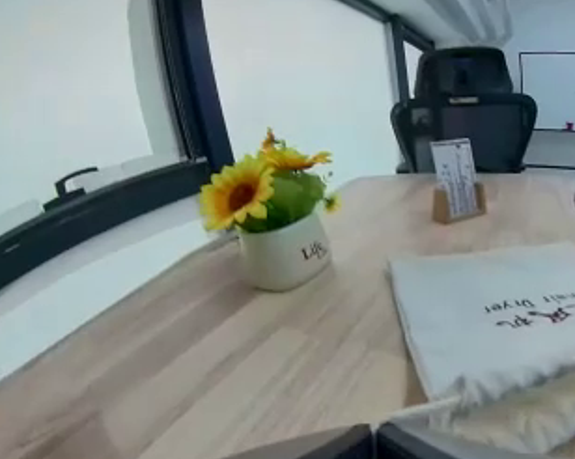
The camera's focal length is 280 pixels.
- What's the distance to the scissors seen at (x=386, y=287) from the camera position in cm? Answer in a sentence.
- I'd need a view that shows the scissors, and this one doesn't.
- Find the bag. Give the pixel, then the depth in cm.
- (x=544, y=329), 15.4 centimetres
